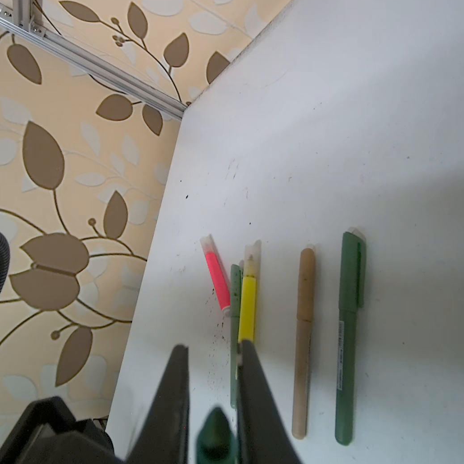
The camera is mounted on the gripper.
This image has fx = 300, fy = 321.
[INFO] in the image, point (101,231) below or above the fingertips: above
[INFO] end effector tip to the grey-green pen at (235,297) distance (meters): 0.267
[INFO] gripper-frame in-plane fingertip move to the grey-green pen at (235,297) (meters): right: 0.031, down: 0.172
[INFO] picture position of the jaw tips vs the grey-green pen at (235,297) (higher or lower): lower
